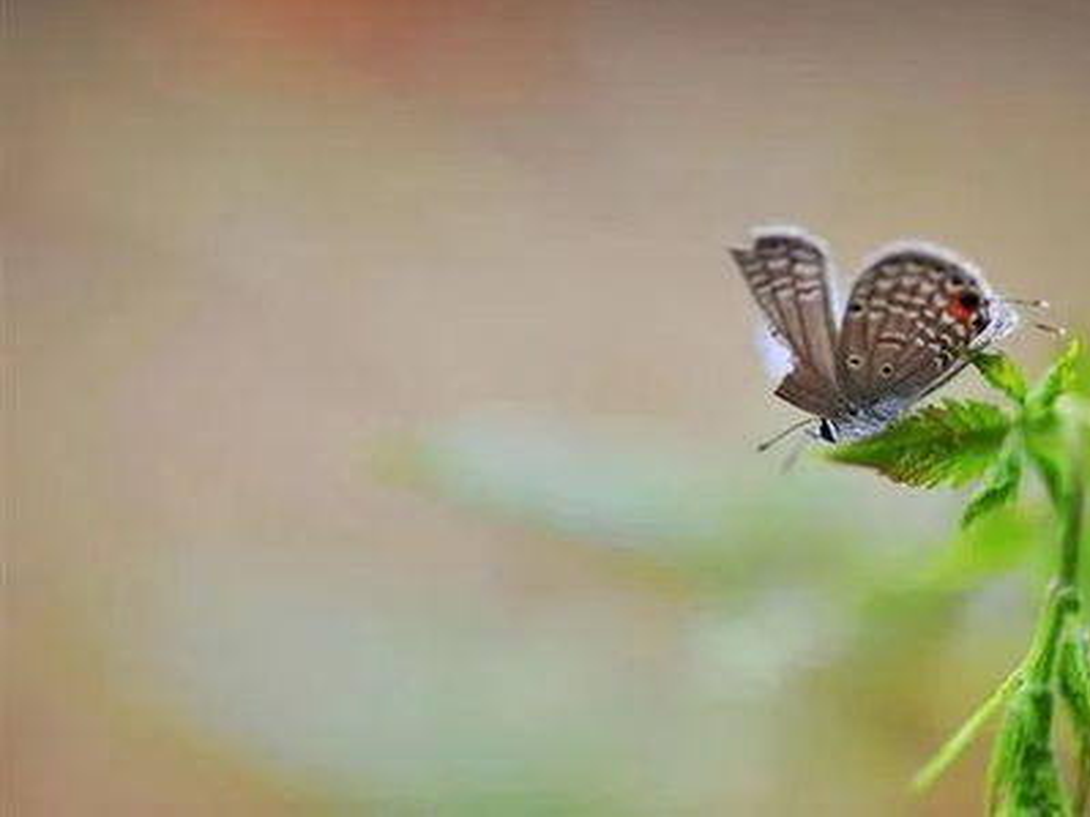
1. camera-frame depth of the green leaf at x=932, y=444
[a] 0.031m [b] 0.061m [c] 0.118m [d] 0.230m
d
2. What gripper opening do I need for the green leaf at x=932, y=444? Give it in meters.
0.006m
